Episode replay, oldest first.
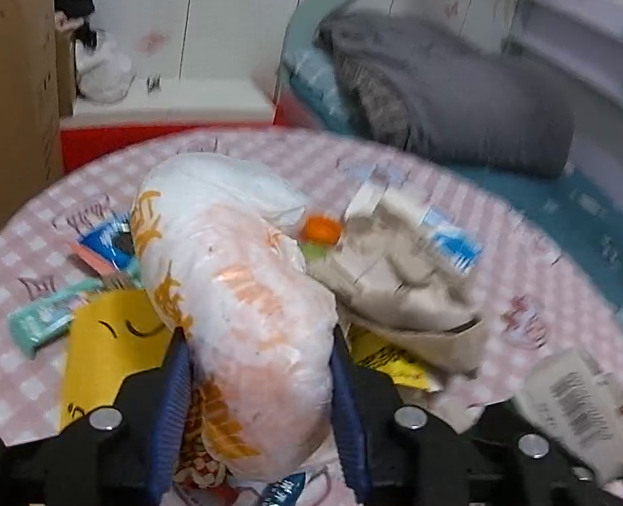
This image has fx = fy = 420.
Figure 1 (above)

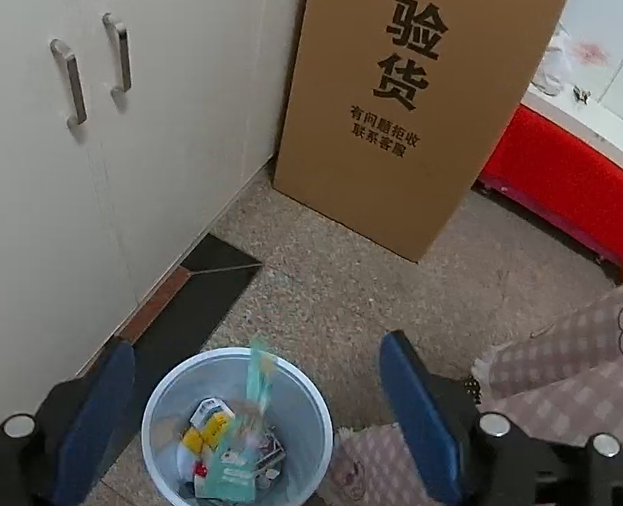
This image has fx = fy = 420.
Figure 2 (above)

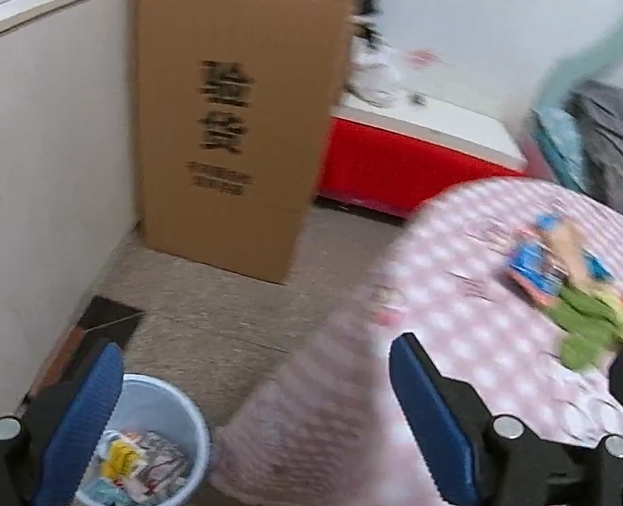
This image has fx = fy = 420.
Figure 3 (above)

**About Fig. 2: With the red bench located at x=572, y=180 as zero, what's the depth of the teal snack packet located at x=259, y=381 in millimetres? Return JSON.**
{"answer_mm": -439}

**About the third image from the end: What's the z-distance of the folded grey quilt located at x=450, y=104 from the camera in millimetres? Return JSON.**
{"answer_mm": 1062}

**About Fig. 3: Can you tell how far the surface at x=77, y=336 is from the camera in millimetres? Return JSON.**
{"answer_mm": 906}

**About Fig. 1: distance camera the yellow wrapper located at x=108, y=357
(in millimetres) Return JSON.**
{"answer_mm": 167}

